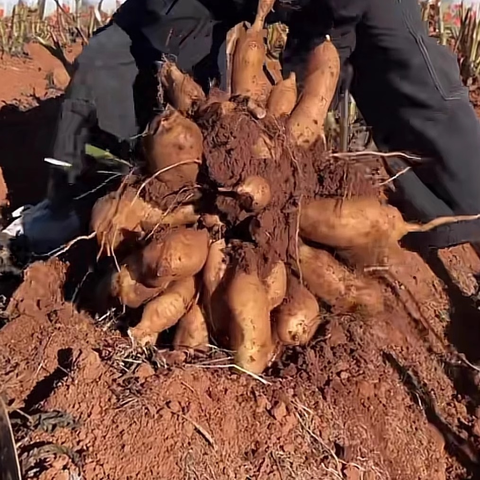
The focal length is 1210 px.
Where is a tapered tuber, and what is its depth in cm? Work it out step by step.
Location: (316, 95)
Opposite edges: (301, 145), (330, 41)
Size in the image = √((330 - 301)² + (145 - 41)²) = 108 px
True size ≈ 16.6 cm
Distance = focal length × true size / size in the image = 1210 × 16.6 / 108 = 186.0 cm
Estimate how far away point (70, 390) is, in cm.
164.1
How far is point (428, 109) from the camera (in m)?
2.013
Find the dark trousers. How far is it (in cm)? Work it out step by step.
Location: (116, 98)
Opposite edges: (48, 188), (221, 24)
Size in the image = √((221 - 48)² + (188 - 24)²) = 238 px
True size ≈ 43.8 cm
Distance = focal length × true size / size in the image = 1210 × 43.8 / 238 = 222.7 cm
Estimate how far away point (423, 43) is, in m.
2.015
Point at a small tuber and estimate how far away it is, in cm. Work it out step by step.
Location: (131, 218)
Opposite edges: (90, 222), (196, 213)
Size in the image = √((196 - 90)² + (222 - 213)²) = 106 px
True size ≈ 16.0 cm
Distance = focal length × true size / size in the image = 1210 × 16.0 / 106 = 182.6 cm
